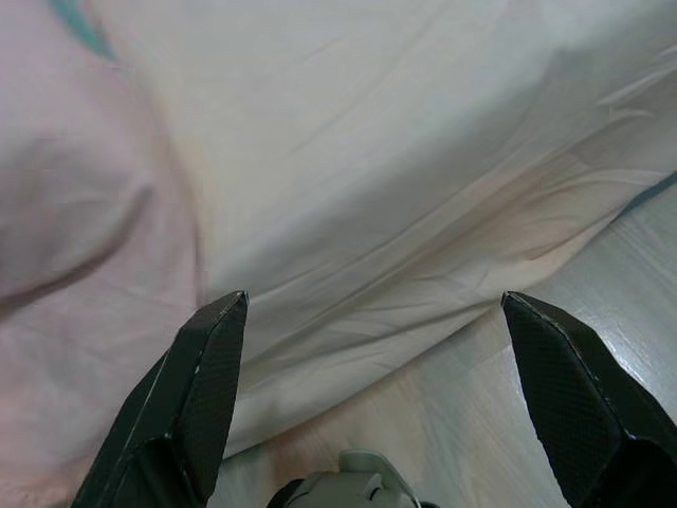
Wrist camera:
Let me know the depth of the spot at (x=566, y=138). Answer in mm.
Estimated at 250mm.
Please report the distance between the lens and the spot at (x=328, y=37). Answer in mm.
The camera is 243mm from the spot at (x=328, y=37).
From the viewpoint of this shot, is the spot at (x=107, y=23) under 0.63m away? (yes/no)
Yes.
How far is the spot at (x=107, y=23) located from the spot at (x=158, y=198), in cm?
16.6cm
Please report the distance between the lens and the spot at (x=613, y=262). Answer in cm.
Its depth is about 56.0cm.
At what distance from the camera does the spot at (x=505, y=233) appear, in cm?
I'd estimate 31.7cm.
